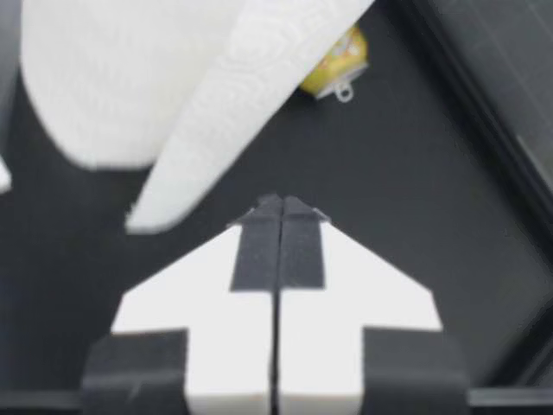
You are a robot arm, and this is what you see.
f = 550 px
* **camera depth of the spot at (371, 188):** 48.6 cm.
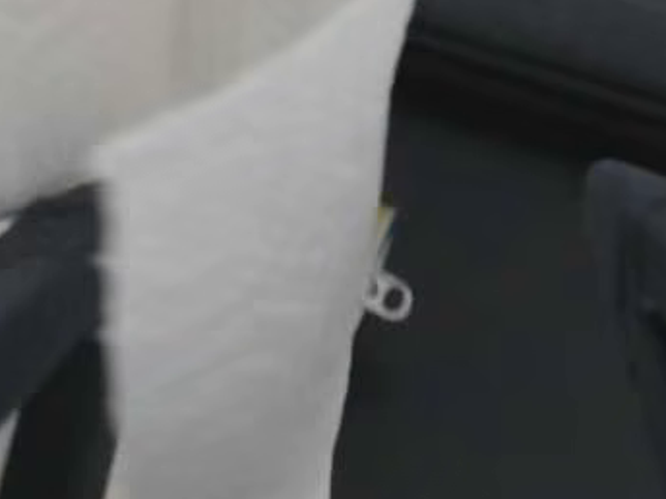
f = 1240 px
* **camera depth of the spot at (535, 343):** 44.2 cm.
